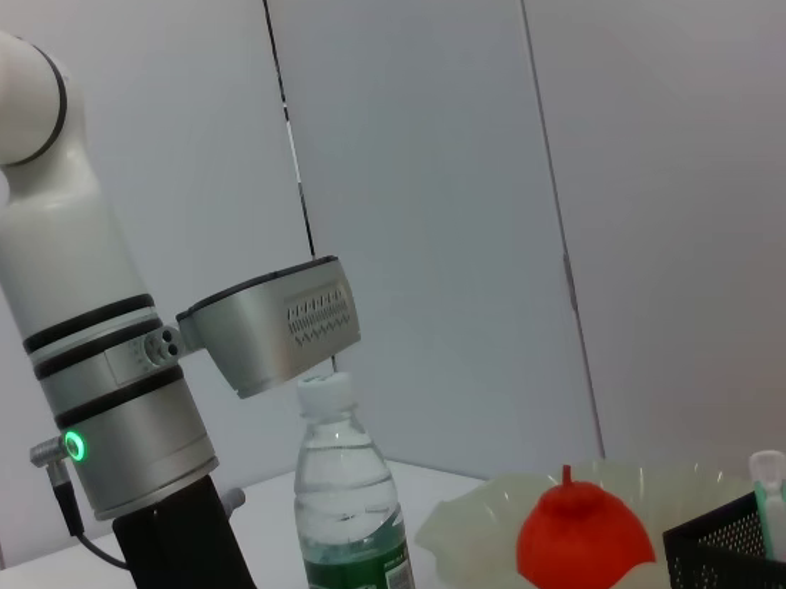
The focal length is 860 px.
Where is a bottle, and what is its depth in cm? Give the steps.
Pixel: (347, 505)
Edge pixels: (295, 508), (396, 490)
Size in pixels = √((396 − 295)² + (508 − 490)²) = 103 px
Physical size ≈ 5.8 cm
Distance = focal length × physical size / size in pixels = 860 × 5.8 / 103 = 48.4 cm
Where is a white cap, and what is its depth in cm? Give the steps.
Pixel: (324, 395)
Edge pixels: (300, 400), (352, 390)
Size in pixels = √((352 − 300)² + (400 − 390)²) = 53 px
Physical size ≈ 3.0 cm
Distance = focal length × physical size / size in pixels = 860 × 3.0 / 53 = 48.7 cm
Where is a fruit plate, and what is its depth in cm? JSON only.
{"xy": [470, 531], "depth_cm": 59.8}
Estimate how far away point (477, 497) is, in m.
0.632
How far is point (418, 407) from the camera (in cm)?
92.7
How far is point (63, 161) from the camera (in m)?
0.410
